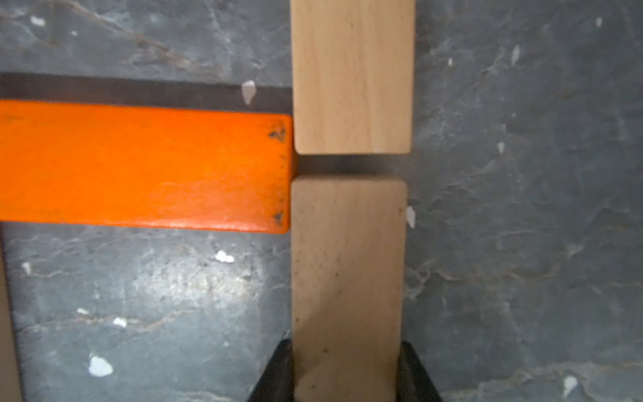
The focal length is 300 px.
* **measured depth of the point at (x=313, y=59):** 6.9 centimetres
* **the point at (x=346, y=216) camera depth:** 7.5 centimetres
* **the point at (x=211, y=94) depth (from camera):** 8.7 centimetres
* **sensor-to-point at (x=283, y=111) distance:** 8.7 centimetres
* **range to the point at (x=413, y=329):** 9.7 centimetres
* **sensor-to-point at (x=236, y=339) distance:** 10.2 centimetres
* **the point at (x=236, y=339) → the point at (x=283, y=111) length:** 6.9 centimetres
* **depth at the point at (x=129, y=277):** 10.0 centimetres
